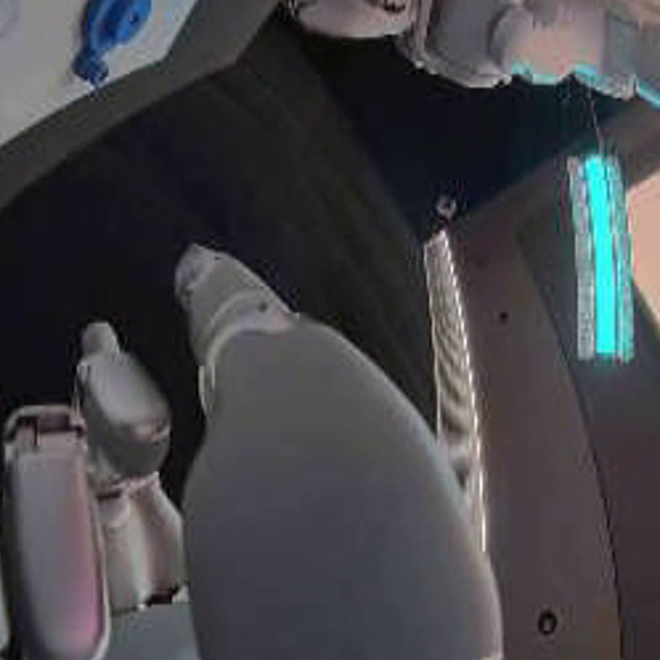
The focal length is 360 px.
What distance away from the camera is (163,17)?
10.21 inches

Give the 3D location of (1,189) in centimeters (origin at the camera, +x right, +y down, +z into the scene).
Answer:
(-25.7, -10.7, 20.2)

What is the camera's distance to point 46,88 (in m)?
0.171

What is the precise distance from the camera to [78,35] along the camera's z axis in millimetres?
165

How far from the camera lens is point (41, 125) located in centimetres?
21.7

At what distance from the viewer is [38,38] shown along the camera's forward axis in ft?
0.432

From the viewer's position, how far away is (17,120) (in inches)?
6.28

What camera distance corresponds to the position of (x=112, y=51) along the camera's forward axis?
0.736ft

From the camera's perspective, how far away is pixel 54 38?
0.476 ft

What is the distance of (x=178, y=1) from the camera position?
26.3 cm
